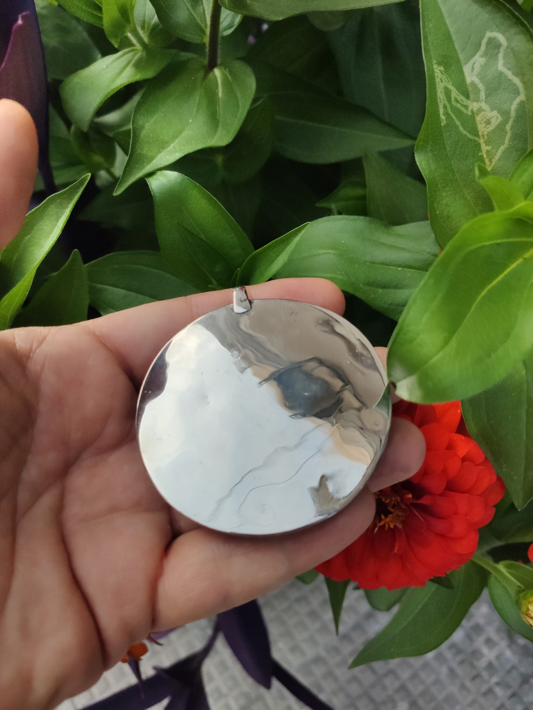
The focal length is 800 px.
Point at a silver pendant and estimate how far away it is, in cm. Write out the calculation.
Pixel: (264, 415)
Edges: (143, 460), (384, 370)
Span in pixels = sqrt((384 - 143)^2 + (460 - 370)^2) = 257 px
Physical span: about 7.7 cm
Depth = focal length * physical span / span in pixels = 800 * 7.7 / 257 = 24.0 cm
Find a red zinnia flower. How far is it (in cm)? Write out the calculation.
Pixel: (426, 508)
Edges: (374, 588), (470, 437)
Span in pixels = sqrt((470 - 374)^2 + (588 - 437)^2) = 179 px
Physical span: about 5.4 cm
Depth = focal length * physical span / span in pixels = 800 * 5.4 / 179 = 24.1 cm
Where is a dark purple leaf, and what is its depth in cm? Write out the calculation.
Pixel: (249, 640)
Edges: (235, 607), (268, 687)
Span in pixels = sqrt((268 - 235)^2 + (687 - 607)^2) = 87 px
Physical span: about 3.3 cm
Depth = focal length * physical span / span in pixels = 800 * 3.3 / 87 = 30.3 cm
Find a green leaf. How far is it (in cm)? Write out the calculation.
Pixel: (321, 121)
Edges: (257, 91), (409, 144)
Span in pixels = sqrt((409 - 257)^2 + (144 - 91)^2) = 161 px
Physical span: about 5.9 cm
Depth = focal length * physical span / span in pixels = 800 * 5.9 / 161 = 29.3 cm
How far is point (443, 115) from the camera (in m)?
0.224
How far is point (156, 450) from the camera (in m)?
0.241
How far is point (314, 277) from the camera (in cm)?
25.2
